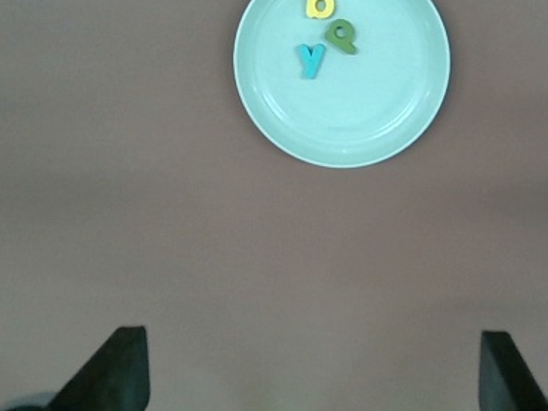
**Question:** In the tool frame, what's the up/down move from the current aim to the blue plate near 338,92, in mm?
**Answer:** Up by 59 mm

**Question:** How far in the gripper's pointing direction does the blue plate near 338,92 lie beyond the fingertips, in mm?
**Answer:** 394 mm

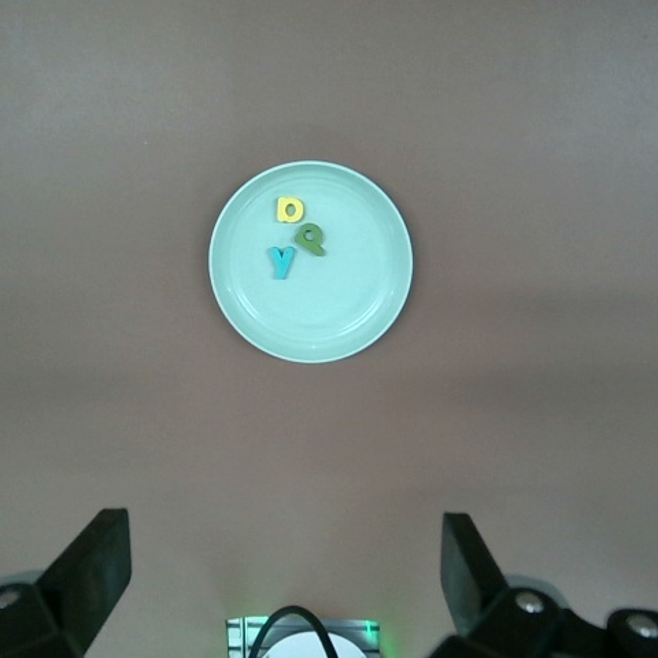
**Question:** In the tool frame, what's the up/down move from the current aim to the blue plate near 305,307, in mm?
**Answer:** Up by 39 mm

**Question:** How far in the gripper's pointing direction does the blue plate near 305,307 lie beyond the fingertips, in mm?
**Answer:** 396 mm

